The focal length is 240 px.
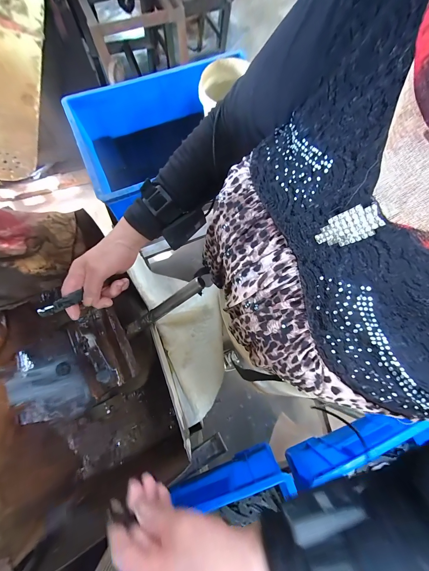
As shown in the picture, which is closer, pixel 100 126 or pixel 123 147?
pixel 100 126

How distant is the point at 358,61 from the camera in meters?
0.15

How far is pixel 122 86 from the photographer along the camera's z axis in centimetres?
62.9

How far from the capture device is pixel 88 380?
1.589ft

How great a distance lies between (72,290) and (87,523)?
15.10 inches

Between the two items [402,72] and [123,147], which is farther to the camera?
[123,147]

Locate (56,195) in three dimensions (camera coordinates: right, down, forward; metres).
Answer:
(-0.909, -0.518, 1.383)

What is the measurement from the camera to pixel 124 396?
1.668ft

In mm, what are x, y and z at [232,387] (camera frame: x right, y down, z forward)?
(89, 494, 1169)

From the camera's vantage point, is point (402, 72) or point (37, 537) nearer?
point (402, 72)

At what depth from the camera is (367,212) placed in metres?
0.15

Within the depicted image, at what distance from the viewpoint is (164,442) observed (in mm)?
500

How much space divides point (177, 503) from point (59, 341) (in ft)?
1.32

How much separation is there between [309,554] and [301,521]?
3.3 cm

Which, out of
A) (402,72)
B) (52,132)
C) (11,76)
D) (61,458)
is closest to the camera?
(402,72)

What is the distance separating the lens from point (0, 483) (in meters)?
0.31

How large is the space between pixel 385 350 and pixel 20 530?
1.536ft

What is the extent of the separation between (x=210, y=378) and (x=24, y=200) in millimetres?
1511

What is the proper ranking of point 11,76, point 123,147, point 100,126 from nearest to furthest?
point 100,126 → point 123,147 → point 11,76

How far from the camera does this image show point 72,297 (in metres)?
0.35

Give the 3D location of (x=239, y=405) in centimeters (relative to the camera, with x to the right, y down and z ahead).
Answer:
(11.6, 56.6, 113.2)

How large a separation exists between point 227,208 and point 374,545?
33.5cm

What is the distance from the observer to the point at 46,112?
3.725ft
